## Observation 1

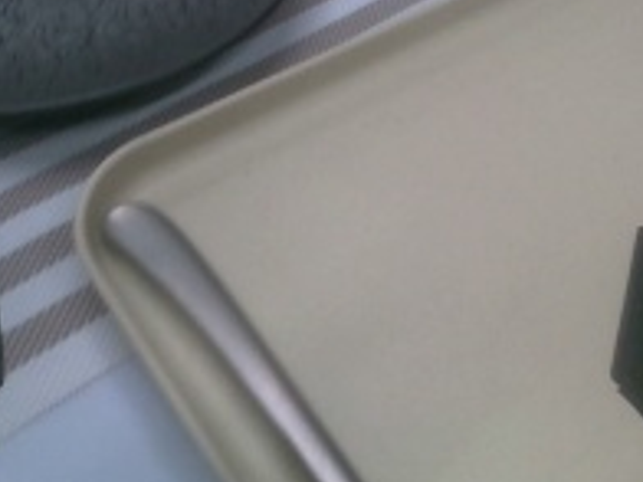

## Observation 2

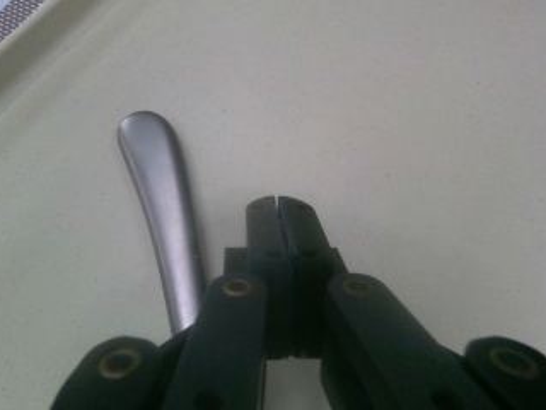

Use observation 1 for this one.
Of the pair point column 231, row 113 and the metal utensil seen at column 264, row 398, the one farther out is point column 231, row 113.
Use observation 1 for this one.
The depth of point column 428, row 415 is 18 cm.
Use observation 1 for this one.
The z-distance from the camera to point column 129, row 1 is 25 cm.
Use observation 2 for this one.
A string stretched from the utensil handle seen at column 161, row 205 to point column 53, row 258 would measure 4 cm.
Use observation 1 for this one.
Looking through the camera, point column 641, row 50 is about 27 cm away.
